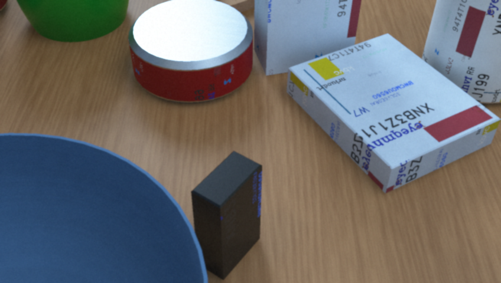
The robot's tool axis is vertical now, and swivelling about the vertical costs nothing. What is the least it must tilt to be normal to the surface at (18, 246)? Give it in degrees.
41°
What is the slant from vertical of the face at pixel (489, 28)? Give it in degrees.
0°
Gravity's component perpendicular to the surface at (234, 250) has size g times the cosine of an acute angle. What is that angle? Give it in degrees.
90°
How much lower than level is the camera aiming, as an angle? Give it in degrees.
44°
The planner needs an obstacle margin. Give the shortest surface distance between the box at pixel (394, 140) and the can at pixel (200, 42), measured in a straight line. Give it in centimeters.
2.9 cm
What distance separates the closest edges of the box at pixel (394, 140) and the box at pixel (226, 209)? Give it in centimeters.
7.9 cm
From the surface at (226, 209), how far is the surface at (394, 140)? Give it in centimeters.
12.6 cm
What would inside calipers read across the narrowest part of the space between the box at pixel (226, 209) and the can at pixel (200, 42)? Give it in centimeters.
10.2 cm
